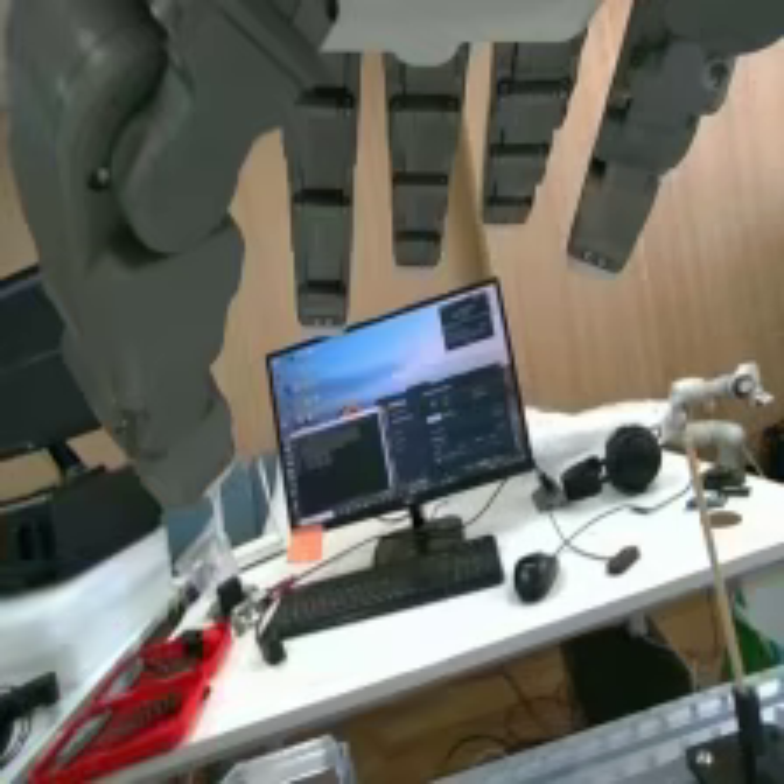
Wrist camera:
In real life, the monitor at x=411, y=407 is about 524 mm long.
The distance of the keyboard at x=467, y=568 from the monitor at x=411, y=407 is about 296 mm.
